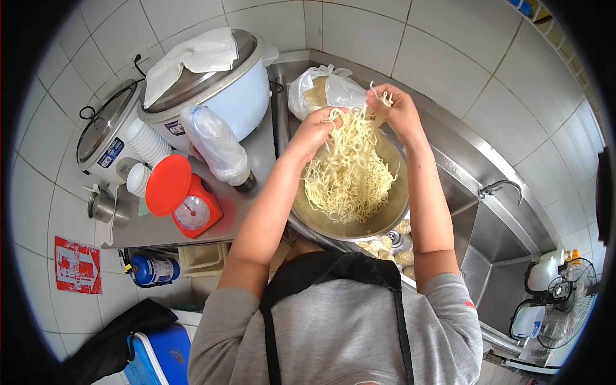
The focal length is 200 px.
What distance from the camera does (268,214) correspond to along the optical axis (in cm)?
31.4

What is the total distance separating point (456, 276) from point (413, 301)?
91mm

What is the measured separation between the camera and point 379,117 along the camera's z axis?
0.33 m

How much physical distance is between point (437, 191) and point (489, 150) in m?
0.49

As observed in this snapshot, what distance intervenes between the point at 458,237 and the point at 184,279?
1.73 meters

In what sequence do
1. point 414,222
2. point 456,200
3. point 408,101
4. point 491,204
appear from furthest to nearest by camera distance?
point 456,200, point 491,204, point 414,222, point 408,101

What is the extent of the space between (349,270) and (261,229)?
6.17 inches

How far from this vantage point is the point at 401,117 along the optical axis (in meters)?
0.27

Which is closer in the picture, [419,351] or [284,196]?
[419,351]

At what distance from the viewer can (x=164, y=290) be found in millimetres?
924

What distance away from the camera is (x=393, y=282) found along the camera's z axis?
0.26 m

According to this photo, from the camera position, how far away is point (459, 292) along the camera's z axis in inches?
8.01

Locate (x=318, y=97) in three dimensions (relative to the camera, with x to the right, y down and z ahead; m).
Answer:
(0.027, -0.379, 0.676)

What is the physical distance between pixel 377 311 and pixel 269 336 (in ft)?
0.46

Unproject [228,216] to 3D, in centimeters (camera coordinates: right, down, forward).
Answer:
(-24.4, 5.6, 54.0)

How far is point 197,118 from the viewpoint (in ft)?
0.89

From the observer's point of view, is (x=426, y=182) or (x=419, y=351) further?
(x=426, y=182)

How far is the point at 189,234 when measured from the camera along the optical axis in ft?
1.57

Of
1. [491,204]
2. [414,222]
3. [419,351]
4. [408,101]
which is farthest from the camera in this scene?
[491,204]

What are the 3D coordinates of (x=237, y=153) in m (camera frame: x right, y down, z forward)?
(-0.161, -0.096, 0.401)

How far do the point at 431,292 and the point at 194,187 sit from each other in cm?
59.6

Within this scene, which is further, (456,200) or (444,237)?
(456,200)

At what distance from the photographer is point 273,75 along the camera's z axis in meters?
0.75
